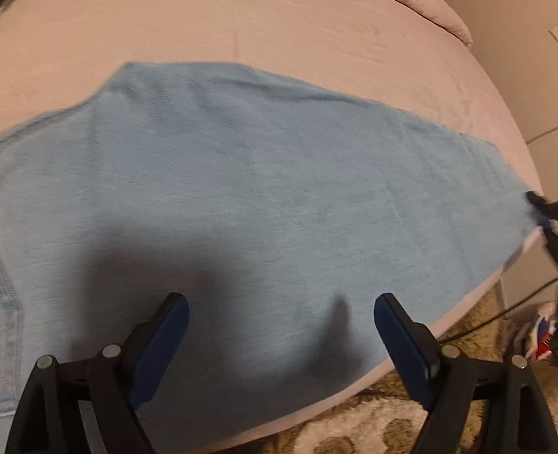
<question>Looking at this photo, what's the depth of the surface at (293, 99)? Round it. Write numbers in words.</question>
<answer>seventeen centimetres</answer>
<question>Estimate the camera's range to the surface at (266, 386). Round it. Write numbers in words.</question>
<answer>twelve centimetres</answer>
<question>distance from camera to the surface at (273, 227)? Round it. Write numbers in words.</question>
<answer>fourteen centimetres</answer>
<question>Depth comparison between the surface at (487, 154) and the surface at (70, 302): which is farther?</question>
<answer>the surface at (487, 154)</answer>
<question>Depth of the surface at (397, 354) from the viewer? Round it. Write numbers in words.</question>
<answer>nine centimetres</answer>
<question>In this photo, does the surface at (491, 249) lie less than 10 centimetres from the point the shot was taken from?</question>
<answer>no</answer>
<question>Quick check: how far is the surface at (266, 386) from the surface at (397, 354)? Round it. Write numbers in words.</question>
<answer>seven centimetres</answer>
